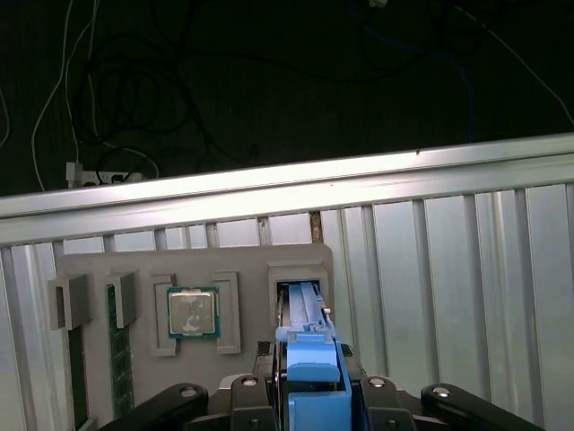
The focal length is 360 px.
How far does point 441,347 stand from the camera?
276mm

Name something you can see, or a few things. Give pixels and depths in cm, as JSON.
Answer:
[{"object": "processor chip", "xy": [194, 313], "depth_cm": 25.2}, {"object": "disk", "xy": [305, 315], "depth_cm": 17.1}, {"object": "grey holder tray", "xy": [179, 266], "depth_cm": 26.2}]

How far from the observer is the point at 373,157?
0.270 metres

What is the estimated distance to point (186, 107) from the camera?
3.559 ft

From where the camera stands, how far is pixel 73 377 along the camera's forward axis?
0.833 ft

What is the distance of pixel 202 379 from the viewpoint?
0.870 ft

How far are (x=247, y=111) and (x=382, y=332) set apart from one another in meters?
0.934

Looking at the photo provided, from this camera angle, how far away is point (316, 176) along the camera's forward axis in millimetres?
269

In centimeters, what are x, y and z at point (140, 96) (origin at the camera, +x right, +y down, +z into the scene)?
(-45.2, -38.1, 108.5)

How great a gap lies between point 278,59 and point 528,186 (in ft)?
3.139

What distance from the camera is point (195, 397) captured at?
9.8 centimetres

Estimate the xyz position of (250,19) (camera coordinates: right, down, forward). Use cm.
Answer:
(-11.1, -61.1, 107.2)

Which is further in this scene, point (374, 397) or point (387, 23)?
point (387, 23)

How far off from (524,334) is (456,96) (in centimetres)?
100.8

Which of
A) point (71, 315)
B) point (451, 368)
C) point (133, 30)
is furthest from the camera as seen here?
point (133, 30)

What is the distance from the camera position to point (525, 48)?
3.591ft

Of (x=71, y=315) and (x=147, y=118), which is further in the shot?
(x=147, y=118)

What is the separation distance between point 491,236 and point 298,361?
0.729ft
